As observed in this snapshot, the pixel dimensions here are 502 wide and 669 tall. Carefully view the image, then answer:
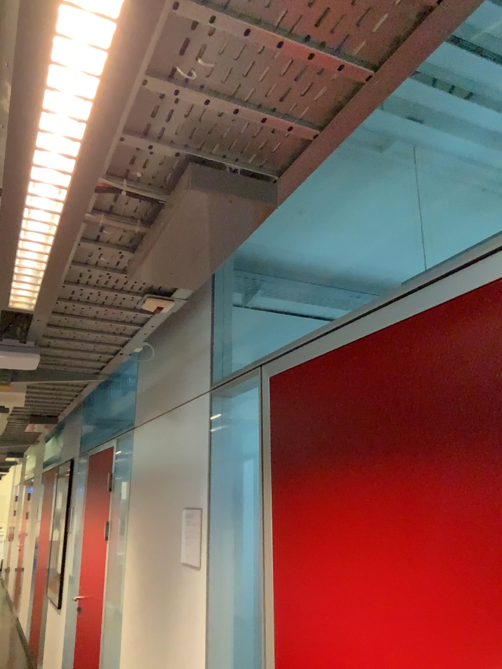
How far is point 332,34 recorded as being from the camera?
771mm

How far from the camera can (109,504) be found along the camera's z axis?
411cm

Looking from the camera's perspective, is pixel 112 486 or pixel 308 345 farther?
pixel 112 486

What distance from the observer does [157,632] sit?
246 centimetres

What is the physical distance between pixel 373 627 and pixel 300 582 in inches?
12.3

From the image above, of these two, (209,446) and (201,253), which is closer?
(201,253)

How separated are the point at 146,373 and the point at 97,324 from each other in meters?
1.30

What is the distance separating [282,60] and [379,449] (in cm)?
82

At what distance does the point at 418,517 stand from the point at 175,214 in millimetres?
765

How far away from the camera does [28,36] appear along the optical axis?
691 millimetres

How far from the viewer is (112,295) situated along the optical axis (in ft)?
5.54

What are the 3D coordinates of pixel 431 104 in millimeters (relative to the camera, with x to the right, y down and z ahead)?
(778, -956, 2396)

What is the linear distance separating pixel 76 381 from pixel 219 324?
3.10ft

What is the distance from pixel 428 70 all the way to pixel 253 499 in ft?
5.89

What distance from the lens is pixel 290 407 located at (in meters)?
1.64

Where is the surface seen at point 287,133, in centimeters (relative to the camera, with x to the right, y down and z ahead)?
(7, -34, 98)

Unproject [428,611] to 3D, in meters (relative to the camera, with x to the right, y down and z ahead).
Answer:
(0.33, 0.53, 1.05)

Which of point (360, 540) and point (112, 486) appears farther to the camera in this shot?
point (112, 486)

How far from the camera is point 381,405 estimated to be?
4.12ft

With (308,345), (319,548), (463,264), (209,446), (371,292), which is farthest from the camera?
(371,292)

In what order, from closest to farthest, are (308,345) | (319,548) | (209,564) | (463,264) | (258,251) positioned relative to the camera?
(463,264) < (319,548) < (308,345) < (209,564) < (258,251)

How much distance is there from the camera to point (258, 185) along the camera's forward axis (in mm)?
1060

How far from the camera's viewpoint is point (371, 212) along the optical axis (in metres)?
2.89
